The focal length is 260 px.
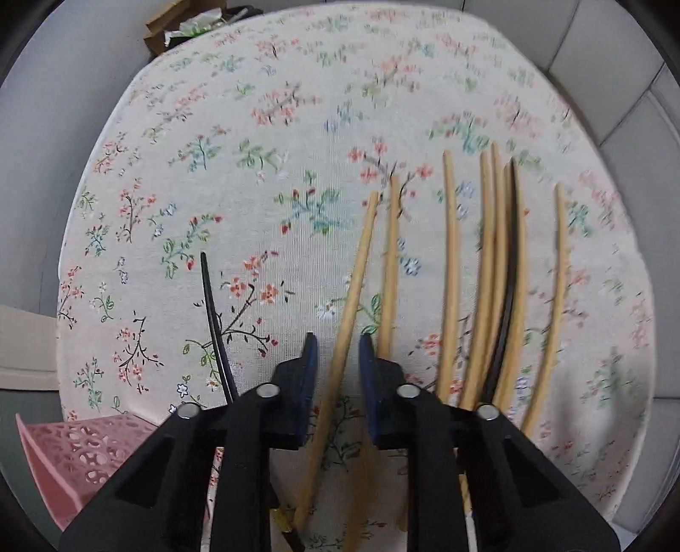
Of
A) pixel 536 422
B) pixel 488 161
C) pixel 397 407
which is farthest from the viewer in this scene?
pixel 488 161

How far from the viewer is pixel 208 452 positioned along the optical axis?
2.37 inches

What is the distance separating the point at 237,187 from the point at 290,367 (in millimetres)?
123

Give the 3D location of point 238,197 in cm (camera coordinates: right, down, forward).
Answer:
(-6.5, -5.2, 15.4)

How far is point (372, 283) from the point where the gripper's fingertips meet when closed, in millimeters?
37

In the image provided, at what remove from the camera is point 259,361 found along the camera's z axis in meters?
0.132

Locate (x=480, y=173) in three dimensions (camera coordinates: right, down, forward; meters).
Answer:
(0.093, -0.069, 0.146)

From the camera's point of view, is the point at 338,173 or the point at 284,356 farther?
the point at 338,173

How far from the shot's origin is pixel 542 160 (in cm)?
14.6

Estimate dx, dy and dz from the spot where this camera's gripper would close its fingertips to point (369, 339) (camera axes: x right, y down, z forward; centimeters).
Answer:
(1.4, -0.7, -1.4)

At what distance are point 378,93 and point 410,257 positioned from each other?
0.137 m

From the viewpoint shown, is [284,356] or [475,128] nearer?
[284,356]

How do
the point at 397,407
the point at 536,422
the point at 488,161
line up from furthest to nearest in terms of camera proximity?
1. the point at 488,161
2. the point at 536,422
3. the point at 397,407

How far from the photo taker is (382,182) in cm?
14.9

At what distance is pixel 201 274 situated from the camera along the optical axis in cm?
14.5

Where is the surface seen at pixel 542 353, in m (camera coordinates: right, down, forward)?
(0.121, 0.045, 0.118)

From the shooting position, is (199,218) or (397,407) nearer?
(397,407)

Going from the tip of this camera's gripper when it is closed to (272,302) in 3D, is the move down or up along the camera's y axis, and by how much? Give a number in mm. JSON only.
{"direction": "up", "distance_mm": 21}

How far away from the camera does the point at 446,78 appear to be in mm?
168

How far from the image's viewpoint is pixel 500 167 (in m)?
0.146

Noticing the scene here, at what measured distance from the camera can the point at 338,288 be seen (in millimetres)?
137

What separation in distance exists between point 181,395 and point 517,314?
205 mm

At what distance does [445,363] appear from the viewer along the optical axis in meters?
0.122

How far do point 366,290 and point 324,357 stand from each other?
0.041 m

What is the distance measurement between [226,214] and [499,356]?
0.598 feet

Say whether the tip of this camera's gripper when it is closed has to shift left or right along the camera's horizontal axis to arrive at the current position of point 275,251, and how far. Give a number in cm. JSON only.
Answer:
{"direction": "left", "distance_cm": 3.6}

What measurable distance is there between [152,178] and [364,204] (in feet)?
0.576
